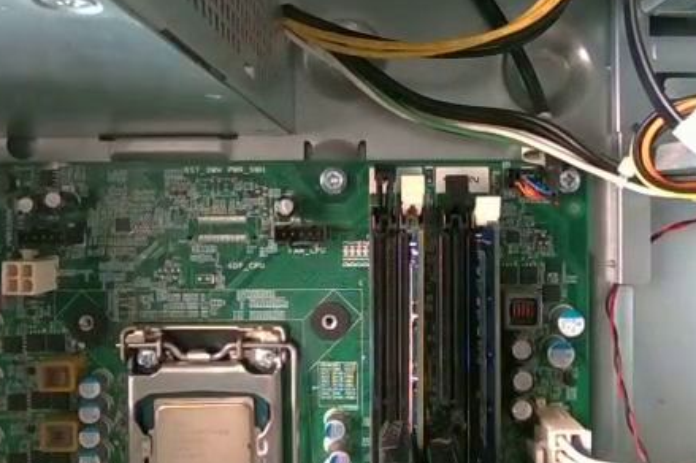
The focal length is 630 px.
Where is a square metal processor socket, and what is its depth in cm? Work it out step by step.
Position in the image: (203, 436)
Opposite edges: (151, 451), (254, 451)
Size in pixels = 254 − 151 = 103 px
Actual size ≈ 3.1 cm
Distance from the camera = focal length × actual size / size in pixels = 630 × 3.1 / 103 = 19.0 cm
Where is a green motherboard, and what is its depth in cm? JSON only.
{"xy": [122, 349], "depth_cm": 18.8}
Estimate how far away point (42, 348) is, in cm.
19.2
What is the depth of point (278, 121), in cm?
17.2
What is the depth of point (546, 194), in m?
0.187
